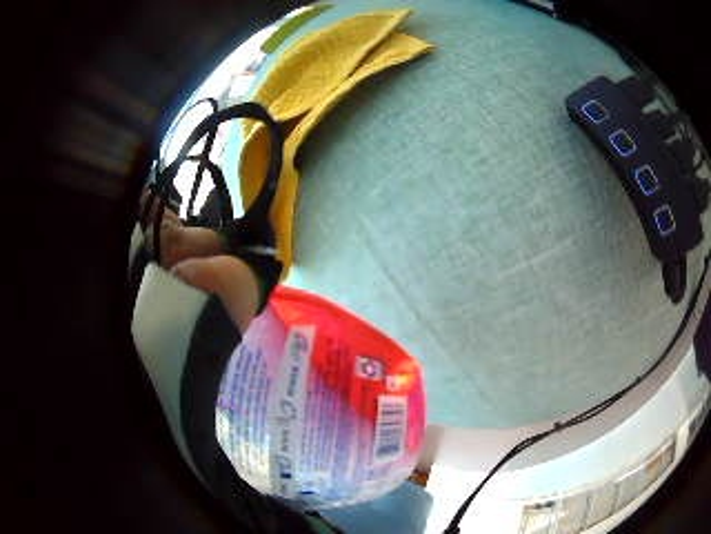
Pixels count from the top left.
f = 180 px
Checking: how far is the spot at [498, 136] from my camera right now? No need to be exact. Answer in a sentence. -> The estimated depth of the spot at [498, 136] from the camera is 7 cm.
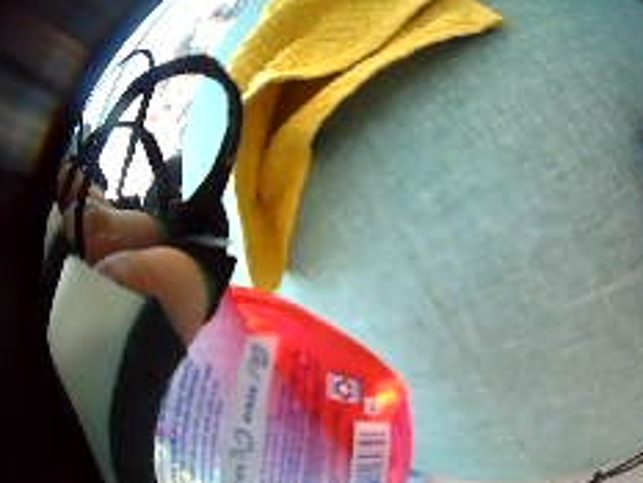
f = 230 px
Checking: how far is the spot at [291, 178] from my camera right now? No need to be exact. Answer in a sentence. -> The estimated depth of the spot at [291, 178] from the camera is 16 cm.
